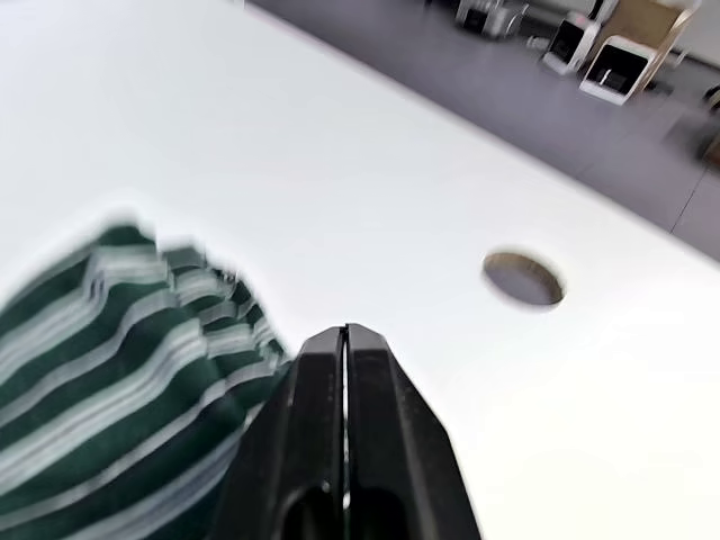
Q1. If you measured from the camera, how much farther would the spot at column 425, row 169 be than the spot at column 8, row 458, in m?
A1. ~0.162 m

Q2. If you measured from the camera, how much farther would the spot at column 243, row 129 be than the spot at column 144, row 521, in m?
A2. ~0.172 m

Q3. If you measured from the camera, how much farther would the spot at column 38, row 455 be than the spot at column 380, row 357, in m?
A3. ~0.061 m

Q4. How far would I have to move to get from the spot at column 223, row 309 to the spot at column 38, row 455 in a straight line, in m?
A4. ~0.093 m

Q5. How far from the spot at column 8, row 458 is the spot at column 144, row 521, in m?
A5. ~0.062 m

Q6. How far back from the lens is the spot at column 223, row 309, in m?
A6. ~0.184 m

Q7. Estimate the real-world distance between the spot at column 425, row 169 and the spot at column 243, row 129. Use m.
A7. ~0.165 m

